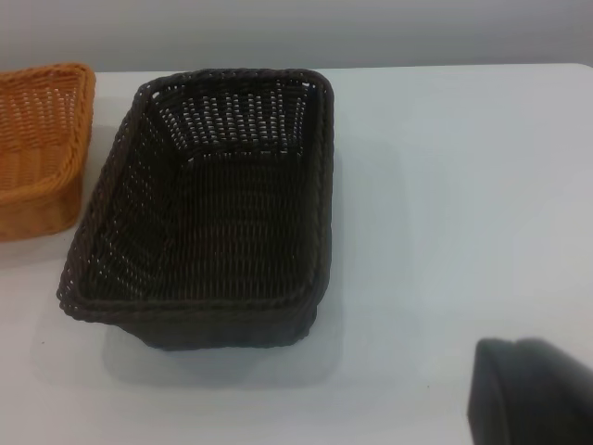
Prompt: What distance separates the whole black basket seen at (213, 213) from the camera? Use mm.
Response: In camera coordinates, the whole black basket seen at (213, 213) has a depth of 547 mm.

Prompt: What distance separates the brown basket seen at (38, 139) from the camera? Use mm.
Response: In camera coordinates, the brown basket seen at (38, 139) has a depth of 613 mm.

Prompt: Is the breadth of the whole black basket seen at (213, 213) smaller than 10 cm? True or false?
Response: False

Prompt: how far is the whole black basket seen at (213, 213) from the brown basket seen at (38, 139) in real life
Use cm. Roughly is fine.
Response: The actual distance between the brown basket seen at (38, 139) and the whole black basket seen at (213, 213) is close to 22 cm.

